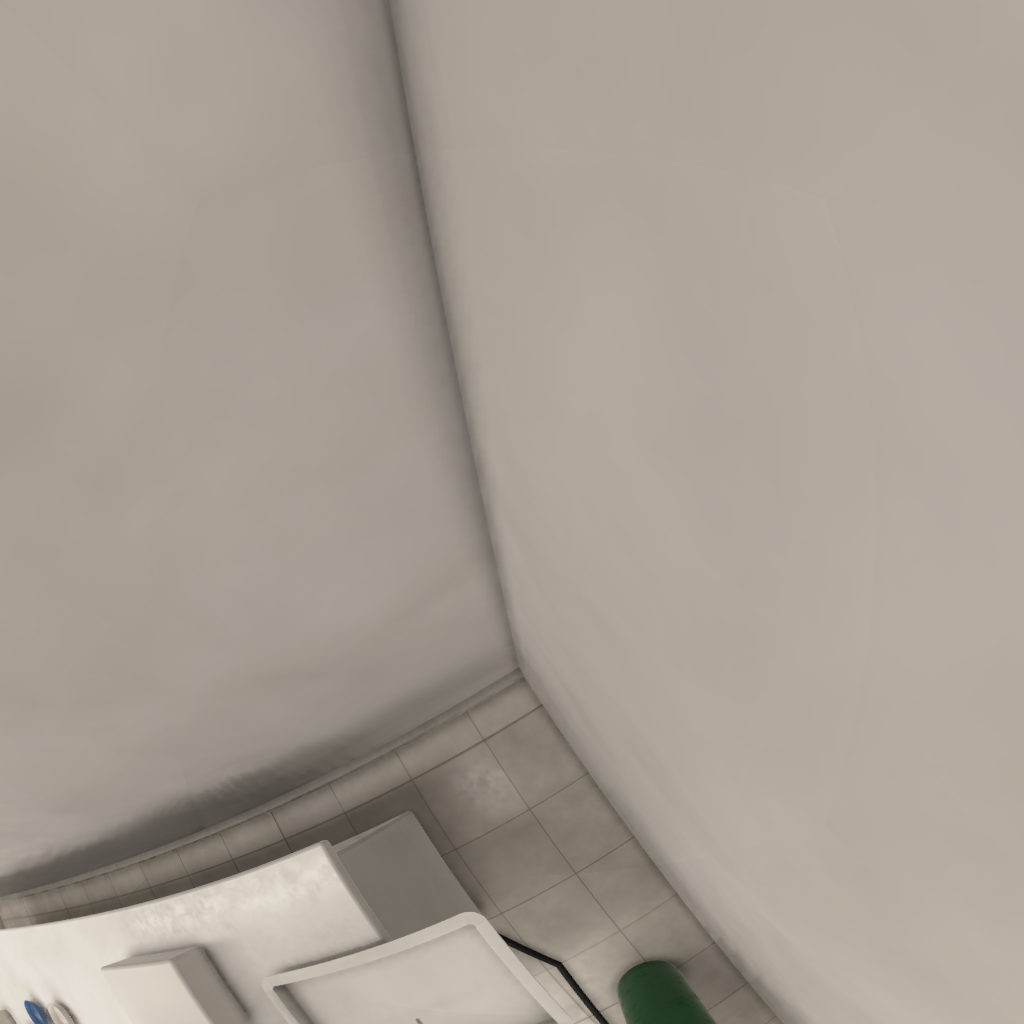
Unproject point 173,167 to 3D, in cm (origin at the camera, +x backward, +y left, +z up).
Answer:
(-11.0, 13.2, 13.4)

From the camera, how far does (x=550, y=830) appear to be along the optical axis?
55.69 inches

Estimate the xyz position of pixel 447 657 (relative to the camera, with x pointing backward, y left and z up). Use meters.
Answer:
(-0.920, 0.133, -0.301)

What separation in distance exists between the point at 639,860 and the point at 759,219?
1.900 metres

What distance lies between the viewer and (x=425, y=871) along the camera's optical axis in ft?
3.713

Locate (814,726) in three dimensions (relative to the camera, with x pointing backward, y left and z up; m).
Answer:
(-0.125, -0.105, -0.074)

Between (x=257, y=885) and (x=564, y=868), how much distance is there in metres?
1.131

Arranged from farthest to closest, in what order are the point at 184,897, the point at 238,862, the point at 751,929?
the point at 238,862
the point at 184,897
the point at 751,929

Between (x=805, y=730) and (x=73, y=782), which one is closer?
(x=805, y=730)

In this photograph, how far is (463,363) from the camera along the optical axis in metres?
0.281

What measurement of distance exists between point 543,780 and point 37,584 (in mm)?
1670

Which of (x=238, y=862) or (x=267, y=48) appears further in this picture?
(x=238, y=862)

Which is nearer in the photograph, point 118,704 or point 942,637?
point 942,637

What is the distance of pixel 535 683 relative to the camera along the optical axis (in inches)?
51.41

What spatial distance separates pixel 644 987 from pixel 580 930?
348 millimetres

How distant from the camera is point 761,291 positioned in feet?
0.244

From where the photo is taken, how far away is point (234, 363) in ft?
0.661

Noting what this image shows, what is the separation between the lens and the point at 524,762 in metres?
1.540

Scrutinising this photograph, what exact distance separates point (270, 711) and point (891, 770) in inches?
30.00

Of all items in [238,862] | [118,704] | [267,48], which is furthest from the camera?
[238,862]

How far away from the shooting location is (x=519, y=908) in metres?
1.270

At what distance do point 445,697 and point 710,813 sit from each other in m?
1.124

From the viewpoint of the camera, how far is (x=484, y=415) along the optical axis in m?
0.301
